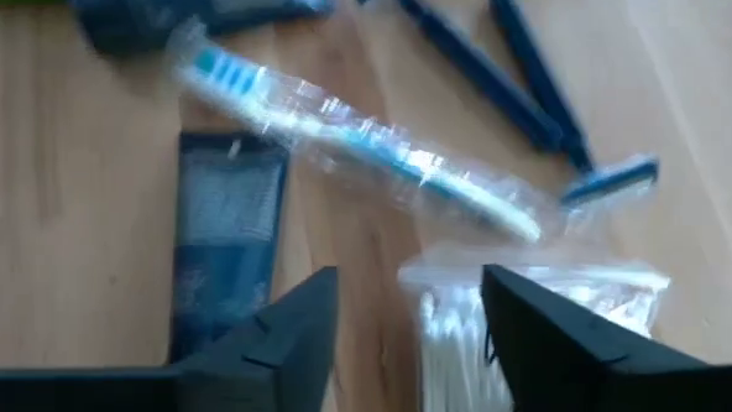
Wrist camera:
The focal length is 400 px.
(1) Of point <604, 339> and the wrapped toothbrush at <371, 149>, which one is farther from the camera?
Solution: The wrapped toothbrush at <371, 149>.
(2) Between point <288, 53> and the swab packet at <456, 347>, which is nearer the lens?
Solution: The swab packet at <456, 347>.
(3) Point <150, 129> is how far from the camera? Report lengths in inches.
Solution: 6.7 in.
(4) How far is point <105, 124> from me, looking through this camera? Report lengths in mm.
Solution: 169 mm.
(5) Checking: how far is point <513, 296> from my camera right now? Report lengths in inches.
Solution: 3.3 in.
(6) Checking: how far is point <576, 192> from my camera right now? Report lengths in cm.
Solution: 16.6 cm.
